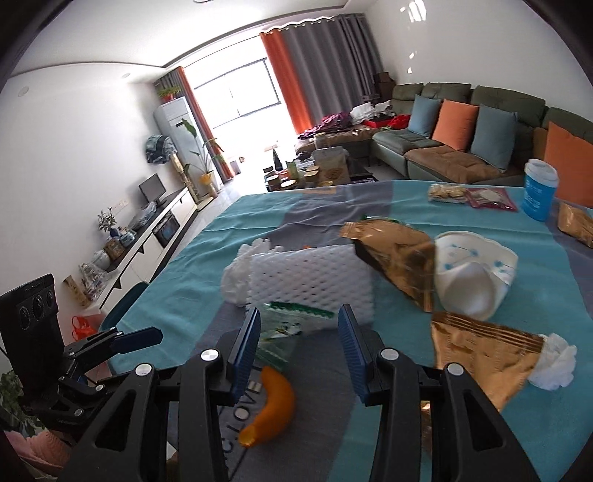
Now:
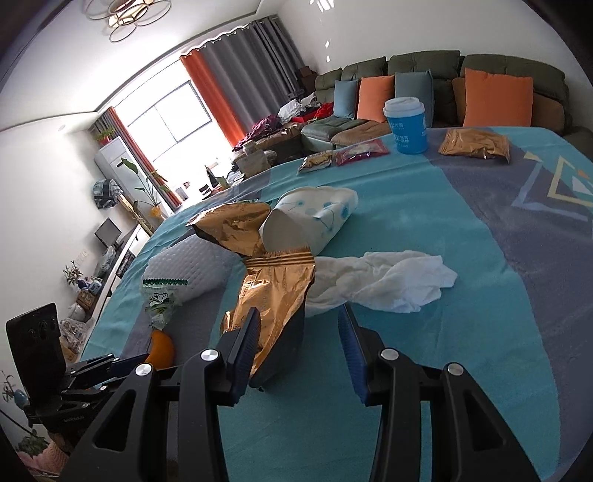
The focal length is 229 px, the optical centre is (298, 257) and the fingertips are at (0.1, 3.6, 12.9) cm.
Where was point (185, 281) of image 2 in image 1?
[329, 313]
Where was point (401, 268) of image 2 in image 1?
[564, 355]
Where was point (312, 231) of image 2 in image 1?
[500, 295]
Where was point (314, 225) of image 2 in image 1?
[499, 289]
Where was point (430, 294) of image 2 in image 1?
[569, 378]
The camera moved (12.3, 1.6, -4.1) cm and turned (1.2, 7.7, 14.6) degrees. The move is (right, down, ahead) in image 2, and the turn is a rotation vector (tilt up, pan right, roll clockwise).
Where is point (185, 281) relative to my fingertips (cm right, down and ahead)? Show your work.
Same point in image 1: (329, 313)
Lens distortion: too large to triangulate
Estimated depth ≈ 22.4 cm
Right of the camera ≈ -12.2 cm
Down from the camera ≈ 2.7 cm
Offset = (right, down, depth) − fingertips = (-12.2, 2.7, 22.4) − (0.1, 3.6, 12.9) = (-12.3, -0.9, 9.5) cm
Between the fingers? no
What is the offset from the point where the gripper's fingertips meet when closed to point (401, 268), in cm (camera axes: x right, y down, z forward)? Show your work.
Same point in image 1: (564, 355)
Lens distortion: too large to triangulate
Estimated depth ≈ 12.0 cm
Right of the camera ≈ 5.8 cm
Down from the camera ≈ 0.6 cm
Offset = (right, down, depth) − fingertips = (5.8, 0.6, 12.0) − (0.1, 3.6, 12.9) = (5.7, -3.0, -0.9) cm
Between the fingers? no
